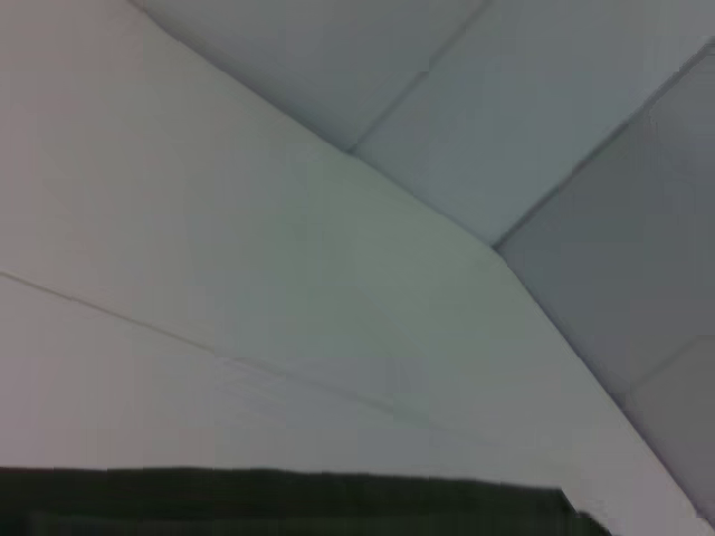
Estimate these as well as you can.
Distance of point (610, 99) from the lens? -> 112.8 cm or so.
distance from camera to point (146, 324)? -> 37.5 cm from the camera.
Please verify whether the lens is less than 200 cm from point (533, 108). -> Yep.
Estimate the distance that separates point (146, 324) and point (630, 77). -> 98.9 cm
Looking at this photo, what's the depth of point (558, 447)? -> Estimated at 69.0 cm.
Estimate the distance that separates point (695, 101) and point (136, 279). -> 100.9 cm or so.
